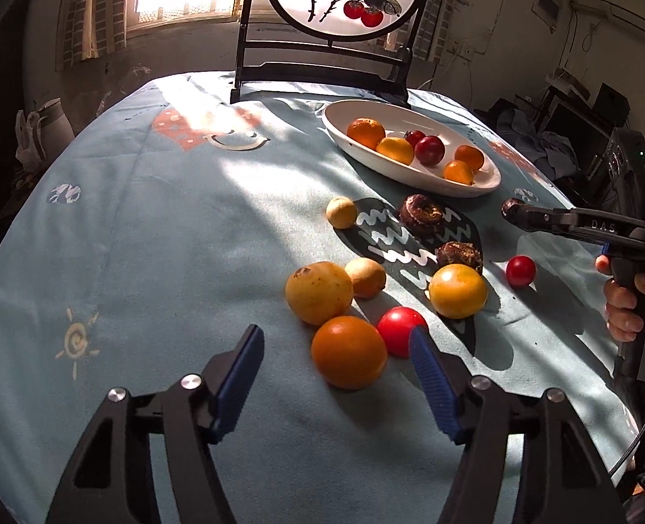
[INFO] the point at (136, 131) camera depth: 0.269m
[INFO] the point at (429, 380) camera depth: 0.089m
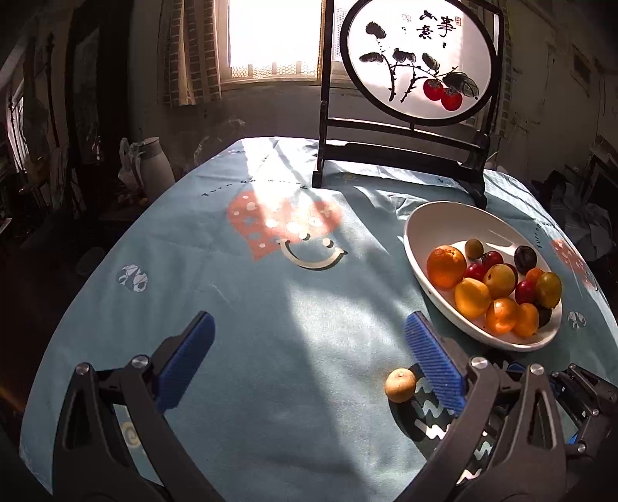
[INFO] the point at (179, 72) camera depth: 0.658m
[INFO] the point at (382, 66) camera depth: 0.331m
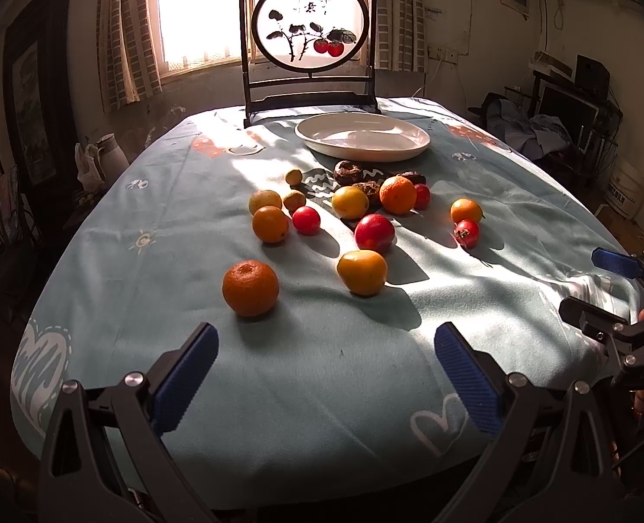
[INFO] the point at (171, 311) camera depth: 0.213m
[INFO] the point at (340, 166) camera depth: 0.361m
